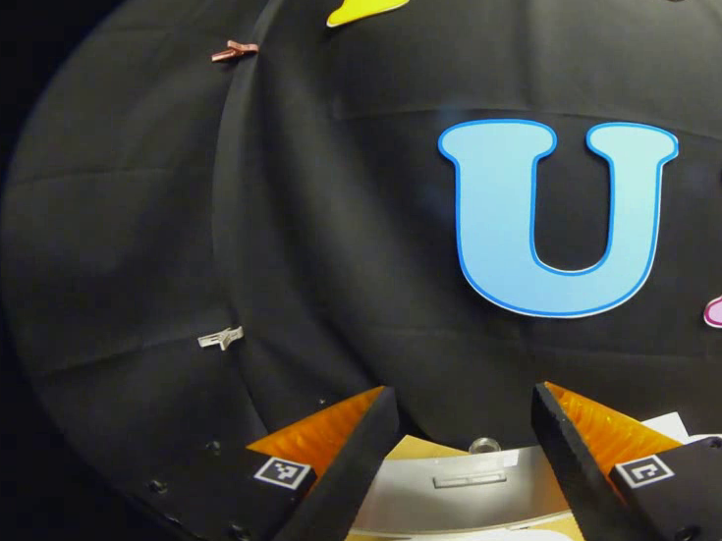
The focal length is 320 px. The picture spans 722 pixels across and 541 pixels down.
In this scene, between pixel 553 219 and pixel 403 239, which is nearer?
pixel 553 219

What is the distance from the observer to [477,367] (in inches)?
17.50

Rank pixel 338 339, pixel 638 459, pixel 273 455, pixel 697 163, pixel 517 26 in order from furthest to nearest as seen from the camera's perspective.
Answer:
pixel 338 339, pixel 517 26, pixel 697 163, pixel 273 455, pixel 638 459

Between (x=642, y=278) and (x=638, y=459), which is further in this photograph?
(x=642, y=278)

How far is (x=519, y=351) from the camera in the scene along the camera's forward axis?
15.86 inches

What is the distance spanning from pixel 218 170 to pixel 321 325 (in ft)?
1.398

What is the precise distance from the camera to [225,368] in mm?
676

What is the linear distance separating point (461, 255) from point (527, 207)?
11.4cm

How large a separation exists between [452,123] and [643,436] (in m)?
0.420

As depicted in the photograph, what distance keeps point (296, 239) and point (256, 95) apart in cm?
36.3

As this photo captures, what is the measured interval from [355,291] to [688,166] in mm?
526

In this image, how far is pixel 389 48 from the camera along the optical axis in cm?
38.0

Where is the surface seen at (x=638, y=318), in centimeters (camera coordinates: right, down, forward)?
(35.5, 7.9, 28.7)

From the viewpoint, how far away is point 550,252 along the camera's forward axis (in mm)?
335

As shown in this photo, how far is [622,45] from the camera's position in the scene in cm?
19.6

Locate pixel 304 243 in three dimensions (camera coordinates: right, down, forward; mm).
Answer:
(-101, -51, 542)

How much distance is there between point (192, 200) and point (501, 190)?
1.948 feet

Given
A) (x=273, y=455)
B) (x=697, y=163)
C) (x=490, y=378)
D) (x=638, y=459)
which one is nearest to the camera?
(x=638, y=459)

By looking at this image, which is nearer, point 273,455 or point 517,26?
point 273,455

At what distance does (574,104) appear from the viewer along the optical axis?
0.266m

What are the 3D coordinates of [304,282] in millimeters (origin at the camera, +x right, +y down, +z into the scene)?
(-105, 24, 569)

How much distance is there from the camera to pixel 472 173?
0.364m

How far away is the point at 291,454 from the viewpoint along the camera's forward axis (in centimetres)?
9.6
